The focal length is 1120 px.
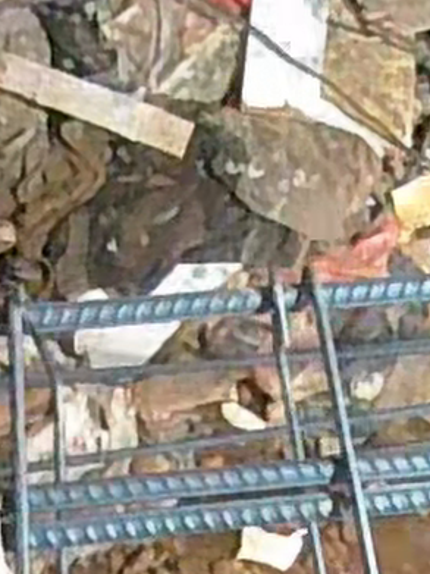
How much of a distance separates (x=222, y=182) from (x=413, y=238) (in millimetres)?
275

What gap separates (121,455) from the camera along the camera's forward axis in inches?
53.68

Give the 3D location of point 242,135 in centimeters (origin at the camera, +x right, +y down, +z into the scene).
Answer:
(3.5, -18.7, 140.1)

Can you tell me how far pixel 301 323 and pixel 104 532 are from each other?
34.0 centimetres

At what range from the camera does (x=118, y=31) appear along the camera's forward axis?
141.3 cm

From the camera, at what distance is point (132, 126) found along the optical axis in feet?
4.56

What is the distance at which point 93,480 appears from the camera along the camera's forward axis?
1.35 metres

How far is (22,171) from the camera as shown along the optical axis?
138.0cm

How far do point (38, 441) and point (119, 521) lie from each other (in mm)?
139

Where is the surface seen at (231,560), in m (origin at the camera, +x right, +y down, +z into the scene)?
(0.019, 0.322, 1.311)

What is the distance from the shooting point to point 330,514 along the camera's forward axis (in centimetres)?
129.7

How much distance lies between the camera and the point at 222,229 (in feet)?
4.46

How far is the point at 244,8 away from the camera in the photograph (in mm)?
1437

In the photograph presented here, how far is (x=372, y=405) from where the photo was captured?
53.91 inches

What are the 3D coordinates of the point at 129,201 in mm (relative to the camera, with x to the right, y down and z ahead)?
(-102, -102, 1367)

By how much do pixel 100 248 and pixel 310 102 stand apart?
1.067 feet

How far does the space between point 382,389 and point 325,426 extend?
8.5 centimetres

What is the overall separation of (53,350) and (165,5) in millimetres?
452
